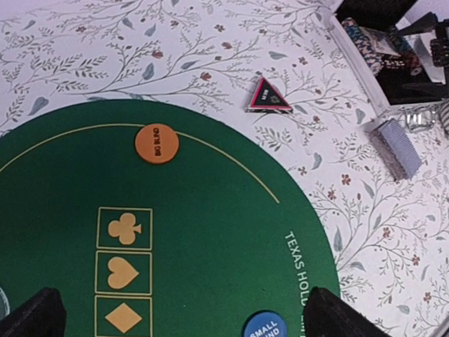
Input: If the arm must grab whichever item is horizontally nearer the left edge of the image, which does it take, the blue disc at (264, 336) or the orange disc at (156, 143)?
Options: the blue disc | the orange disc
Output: the orange disc
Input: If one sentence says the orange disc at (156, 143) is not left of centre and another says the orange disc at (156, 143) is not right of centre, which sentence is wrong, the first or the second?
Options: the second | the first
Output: the first
